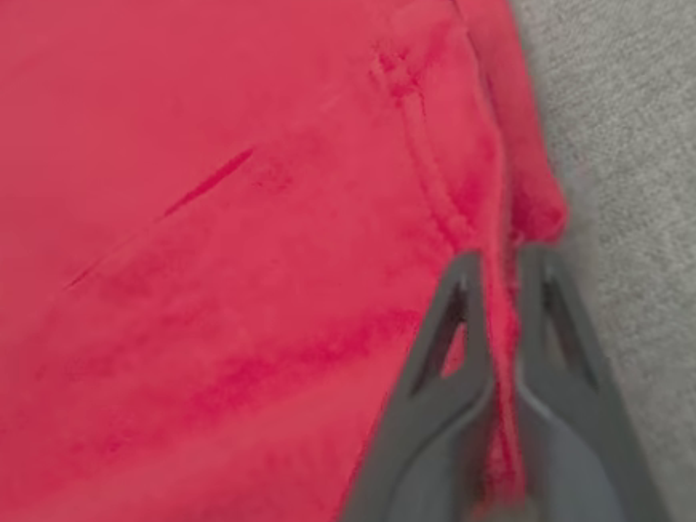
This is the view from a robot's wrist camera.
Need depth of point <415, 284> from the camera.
Approx. 12.2 cm.
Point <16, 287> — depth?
Approx. 17.8 cm.
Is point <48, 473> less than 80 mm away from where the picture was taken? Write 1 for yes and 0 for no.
0
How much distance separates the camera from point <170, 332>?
Approx. 14.7 cm.
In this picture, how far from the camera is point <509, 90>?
Approx. 13.1 cm.
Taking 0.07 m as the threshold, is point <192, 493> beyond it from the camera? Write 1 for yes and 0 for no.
1
